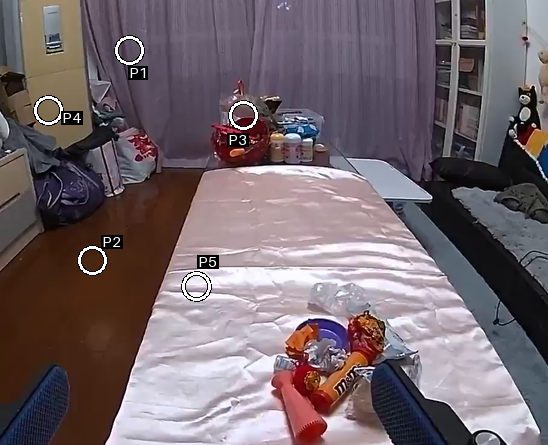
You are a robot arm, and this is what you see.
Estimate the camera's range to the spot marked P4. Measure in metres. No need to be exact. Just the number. 1.9
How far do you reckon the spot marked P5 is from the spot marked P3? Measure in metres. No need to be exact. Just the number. 1.0
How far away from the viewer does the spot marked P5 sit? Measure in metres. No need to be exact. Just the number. 0.6
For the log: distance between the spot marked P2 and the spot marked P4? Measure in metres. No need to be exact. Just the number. 1.1
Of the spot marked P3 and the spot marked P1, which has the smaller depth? spot marked P3
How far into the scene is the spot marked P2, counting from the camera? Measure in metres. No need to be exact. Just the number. 1.5
